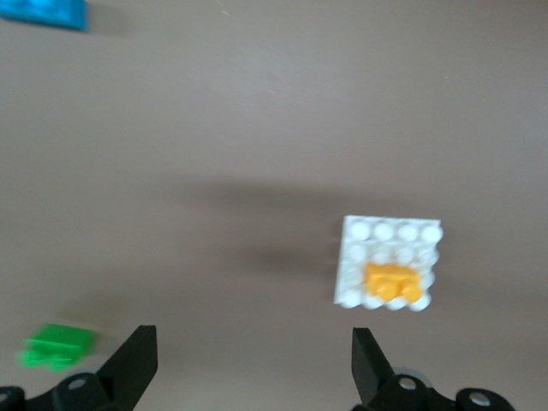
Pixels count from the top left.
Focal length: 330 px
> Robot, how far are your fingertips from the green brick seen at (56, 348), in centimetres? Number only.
40
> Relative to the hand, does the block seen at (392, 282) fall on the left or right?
right
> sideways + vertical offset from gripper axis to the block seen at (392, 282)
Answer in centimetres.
16 right; 5 down
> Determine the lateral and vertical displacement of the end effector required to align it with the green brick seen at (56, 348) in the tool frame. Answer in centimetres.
28 left; 14 down
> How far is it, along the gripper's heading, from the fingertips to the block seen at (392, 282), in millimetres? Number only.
249
